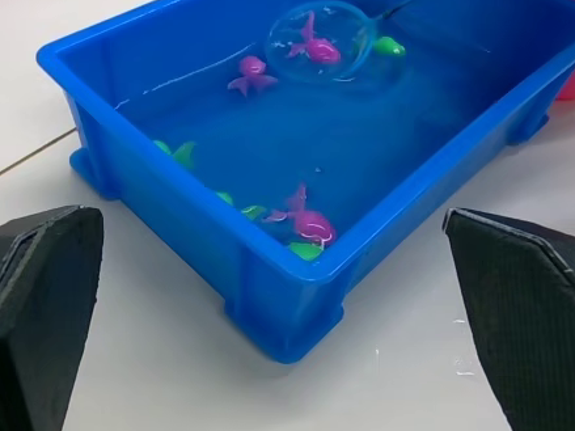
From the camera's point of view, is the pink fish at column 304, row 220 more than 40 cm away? No.
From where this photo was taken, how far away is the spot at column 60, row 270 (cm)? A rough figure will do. 7 cm.
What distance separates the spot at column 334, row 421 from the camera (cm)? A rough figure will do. 24 cm.
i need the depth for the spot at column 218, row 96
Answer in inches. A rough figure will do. 13 in.
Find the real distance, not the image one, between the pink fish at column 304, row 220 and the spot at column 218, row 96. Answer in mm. 109 mm.
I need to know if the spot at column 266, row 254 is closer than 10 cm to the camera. No.
